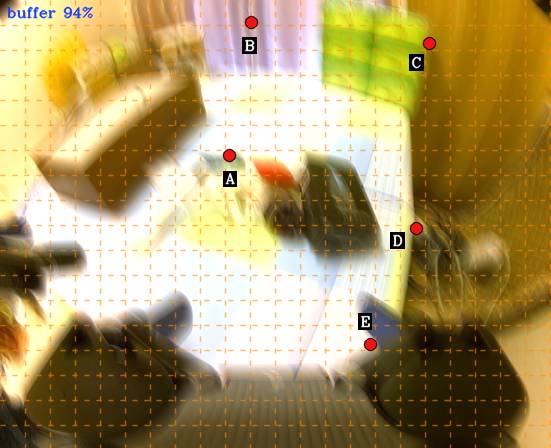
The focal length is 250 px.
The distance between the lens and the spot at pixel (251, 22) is 1.167m.
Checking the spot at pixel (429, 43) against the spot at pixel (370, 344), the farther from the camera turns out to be the spot at pixel (429, 43).
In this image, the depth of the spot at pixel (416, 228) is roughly 0.646m.
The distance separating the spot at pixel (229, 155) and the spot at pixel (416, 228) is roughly 0.537m.
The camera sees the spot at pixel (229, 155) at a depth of 0.457m.
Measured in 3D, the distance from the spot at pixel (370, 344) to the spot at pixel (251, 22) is 1.713m.
